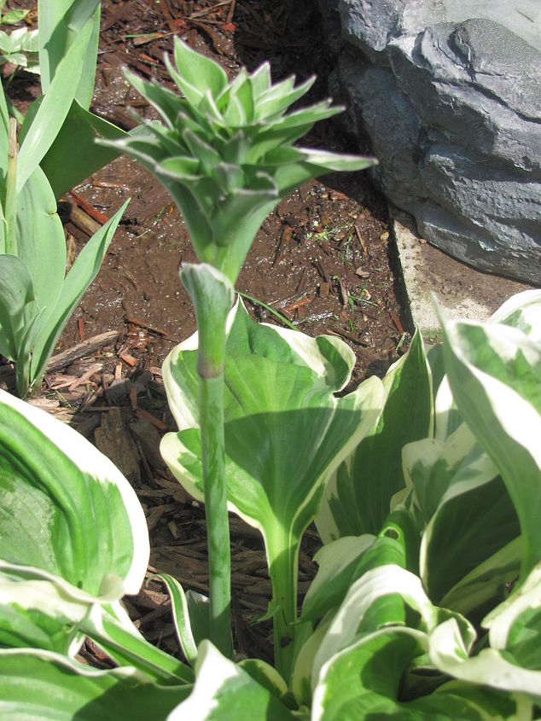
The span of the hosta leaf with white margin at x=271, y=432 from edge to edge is 4.2 inches.
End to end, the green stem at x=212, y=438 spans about 6.1 inches.
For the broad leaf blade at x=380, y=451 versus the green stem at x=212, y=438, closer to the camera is the green stem.
